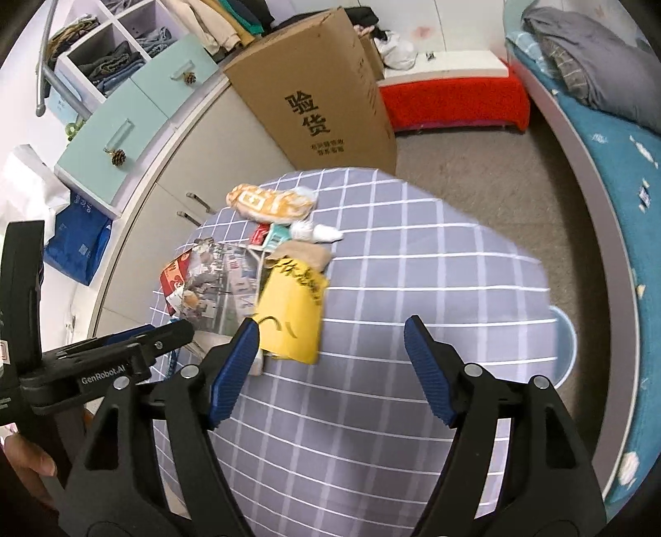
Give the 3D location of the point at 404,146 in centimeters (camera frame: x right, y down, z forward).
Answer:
(39.9, -60.0, 128.0)

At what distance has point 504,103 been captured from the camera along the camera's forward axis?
87.7 cm

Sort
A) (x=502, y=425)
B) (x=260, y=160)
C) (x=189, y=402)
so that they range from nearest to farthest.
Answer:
(x=189, y=402) → (x=502, y=425) → (x=260, y=160)

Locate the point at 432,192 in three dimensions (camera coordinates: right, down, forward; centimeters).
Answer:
(46.2, -28.4, 108.2)

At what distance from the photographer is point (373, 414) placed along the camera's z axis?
18.6cm

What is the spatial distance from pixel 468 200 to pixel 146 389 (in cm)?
117.6

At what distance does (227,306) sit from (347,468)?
208 mm

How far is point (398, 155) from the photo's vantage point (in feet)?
4.154

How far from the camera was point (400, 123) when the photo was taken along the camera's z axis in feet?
3.903

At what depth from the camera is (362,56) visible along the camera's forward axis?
2.581 feet

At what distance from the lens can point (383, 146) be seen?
1.012m

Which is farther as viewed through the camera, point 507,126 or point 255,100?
point 507,126

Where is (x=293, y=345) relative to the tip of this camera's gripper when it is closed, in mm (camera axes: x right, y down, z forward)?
(-34, 41, 77)

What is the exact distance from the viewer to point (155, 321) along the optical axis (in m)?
0.369

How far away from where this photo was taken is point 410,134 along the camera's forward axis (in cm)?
129.9

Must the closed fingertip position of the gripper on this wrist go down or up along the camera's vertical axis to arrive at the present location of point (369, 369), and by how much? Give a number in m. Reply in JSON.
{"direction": "down", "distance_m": 0.065}

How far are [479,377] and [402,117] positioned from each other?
135.2cm

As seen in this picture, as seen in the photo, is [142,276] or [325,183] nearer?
[325,183]

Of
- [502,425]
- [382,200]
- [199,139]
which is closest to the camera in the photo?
[502,425]

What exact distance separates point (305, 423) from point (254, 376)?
0.080m

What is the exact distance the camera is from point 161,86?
596mm

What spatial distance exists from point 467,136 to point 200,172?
129.3 cm

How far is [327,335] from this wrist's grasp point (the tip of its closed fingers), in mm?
117

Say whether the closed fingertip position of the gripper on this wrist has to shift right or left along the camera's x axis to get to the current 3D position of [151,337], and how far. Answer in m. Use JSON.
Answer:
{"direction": "left", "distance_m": 0.114}

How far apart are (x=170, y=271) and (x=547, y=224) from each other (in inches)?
48.98

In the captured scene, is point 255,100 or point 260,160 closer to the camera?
point 255,100

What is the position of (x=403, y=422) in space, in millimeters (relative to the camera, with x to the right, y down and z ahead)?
(60, 140, 173)
